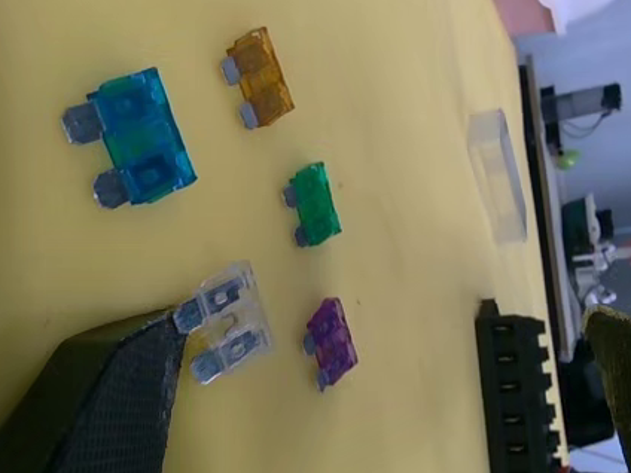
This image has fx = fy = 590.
If I'm looking through this camera, how far away is the fuse box at pixel (518, 400)? Reply in plain English. Answer: Measured from the camera, the fuse box at pixel (518, 400) is 11.4 in away.
Pixel (491, 464) or pixel (323, 362): which one is farther away from the camera? Reply in plain English. Answer: From the camera's viewpoint, the farther of pixel (491, 464) and pixel (323, 362) is pixel (491, 464).
What depth does the camera see pixel (457, 418) at? Reply in plain English. Answer: Along the camera's viewing axis, pixel (457, 418) is 9.5 in out.
How far into the scene is pixel (307, 64), counting from the camera? Reply in plain English. Answer: By my estimate, pixel (307, 64) is 6.3 in from the camera.
In terms of distance from the camera, by what margin does pixel (313, 54) exceed pixel (258, 225)? Reply in plain English. Answer: Taking pixel (258, 225) as the reference, pixel (313, 54) is farther away by 1.6 in.
please estimate depth for pixel (503, 311)
Reply in plain English. Answer: In this image, the depth of pixel (503, 311) is roughly 15.2 in.
How much distance lies between pixel (307, 64) and the fuse box at pixel (518, 400), point to point? Reply in plain English. Answer: The distance from pixel (307, 64) to the fuse box at pixel (518, 400) is 8.3 in.
